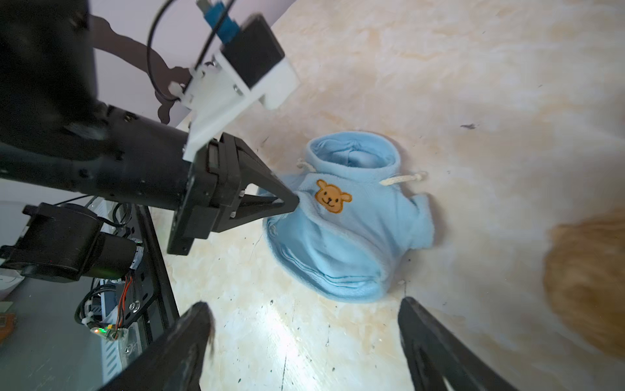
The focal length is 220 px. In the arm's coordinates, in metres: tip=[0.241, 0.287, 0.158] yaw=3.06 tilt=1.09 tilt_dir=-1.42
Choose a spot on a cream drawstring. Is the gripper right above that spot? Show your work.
Cream drawstring: at (398, 180)
Spot straight below the gripper: (363, 323)
Offset right in the picture ≈ 0.060 m
Offset up in the picture ≈ 0.117 m
Picture right, in the arm's axes = (cos(yaw), sin(yaw)) = (cos(3.06), sin(3.06)) = (-0.997, 0.082)
Picture up, in the arm's axes = (-sin(yaw), cos(yaw)) = (-0.082, -0.997)
Move = offset right × picture right + offset up × picture up = 0.060 × (-0.997, 0.082) + 0.117 × (-0.082, -0.997) = (-0.069, -0.112) m
Goal = tip + move = (0.241, 0.287) + (-0.069, -0.112) = (0.172, 0.175) m
Length of the move = √((-0.069)² + (-0.112)²) = 0.132 m
Lined up (within 0.02 m)? 0.132 ≥ 0.02, so no
